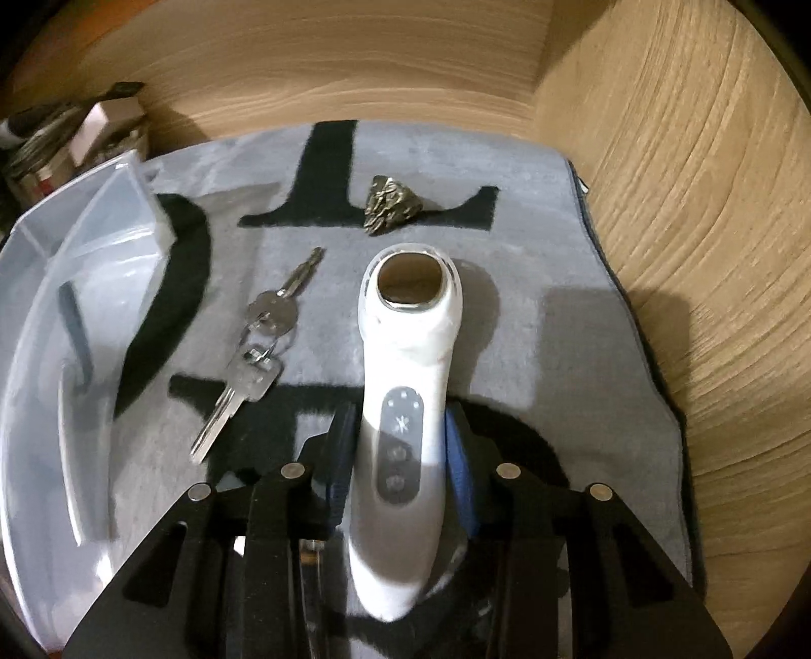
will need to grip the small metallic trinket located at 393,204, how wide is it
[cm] 2.9 cm
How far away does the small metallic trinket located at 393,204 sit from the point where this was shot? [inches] 6.4 in
